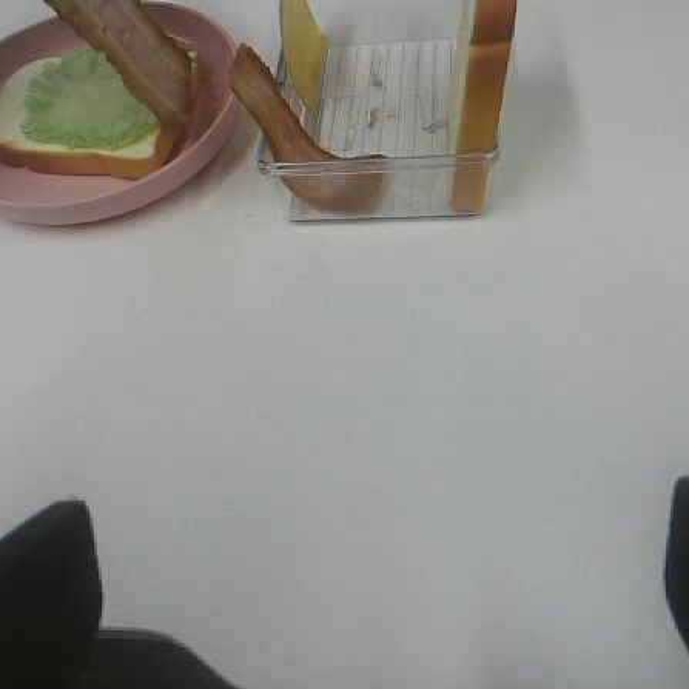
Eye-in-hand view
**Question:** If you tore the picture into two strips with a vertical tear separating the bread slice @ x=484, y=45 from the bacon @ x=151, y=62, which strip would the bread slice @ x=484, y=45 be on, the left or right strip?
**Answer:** right

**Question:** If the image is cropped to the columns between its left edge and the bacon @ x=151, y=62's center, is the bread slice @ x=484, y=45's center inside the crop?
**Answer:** no

